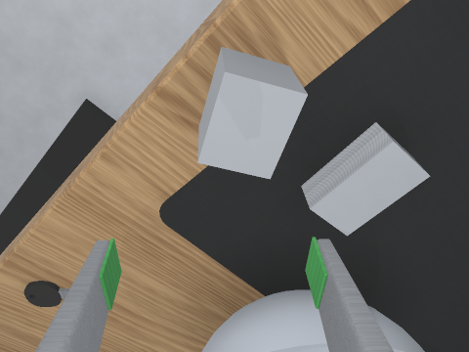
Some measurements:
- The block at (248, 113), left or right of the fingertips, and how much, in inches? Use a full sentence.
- Laterally, the block at (248, 113) lies away from the gripper tips by 0.5 inches right.
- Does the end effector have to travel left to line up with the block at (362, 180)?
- no
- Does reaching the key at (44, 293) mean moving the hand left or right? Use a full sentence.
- The lateral correction needed for the key at (44, 293) is to the left.
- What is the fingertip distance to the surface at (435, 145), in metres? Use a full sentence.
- The gap from the gripper tips to the surface at (435, 145) is around 0.128 metres.
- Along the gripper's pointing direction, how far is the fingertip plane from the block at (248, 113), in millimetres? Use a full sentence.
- The forward distance from the fingertips along the tool axis to the block at (248, 113) is 33 millimetres.
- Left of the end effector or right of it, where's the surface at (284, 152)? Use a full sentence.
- Relative to the end effector, the surface at (284, 152) falls on the right.
